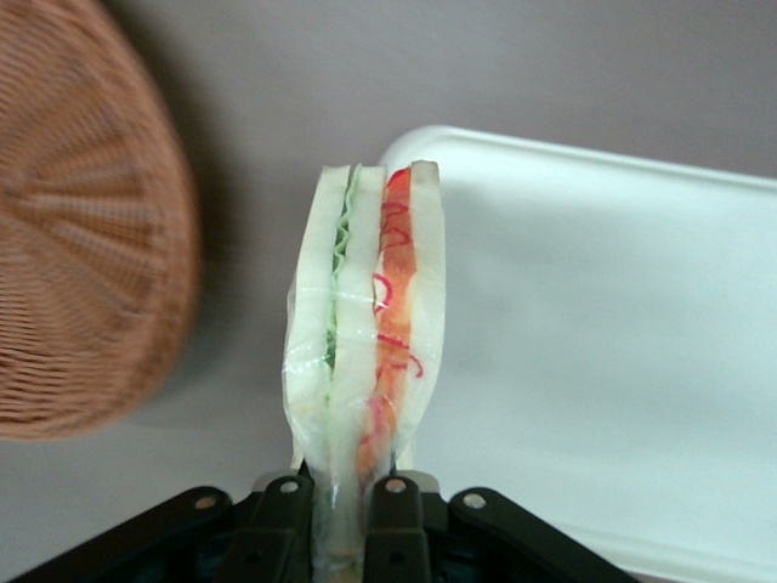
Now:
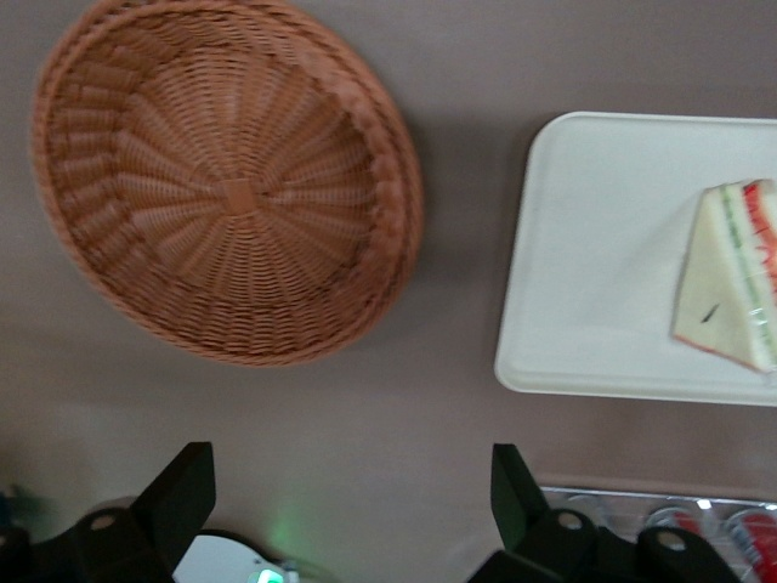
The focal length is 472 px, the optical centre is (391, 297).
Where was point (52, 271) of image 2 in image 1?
out of view
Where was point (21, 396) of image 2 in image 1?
out of view
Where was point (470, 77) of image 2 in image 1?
[298, 63]
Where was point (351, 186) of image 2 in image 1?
[128, 197]
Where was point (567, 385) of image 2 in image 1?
hidden
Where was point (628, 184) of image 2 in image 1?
[522, 245]
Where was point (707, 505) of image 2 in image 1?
out of view
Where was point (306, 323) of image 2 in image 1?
[63, 383]
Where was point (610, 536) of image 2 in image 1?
on the gripper
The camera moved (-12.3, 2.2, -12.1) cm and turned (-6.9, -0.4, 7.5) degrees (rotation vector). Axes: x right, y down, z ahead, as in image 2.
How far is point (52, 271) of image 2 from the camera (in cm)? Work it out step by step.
In image 1: out of view, so can't triangulate
Depth by eye ≈ 45.4 cm
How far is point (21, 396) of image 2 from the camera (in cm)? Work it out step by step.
In image 1: out of view, so can't triangulate
Depth by eye ≈ 53.6 cm
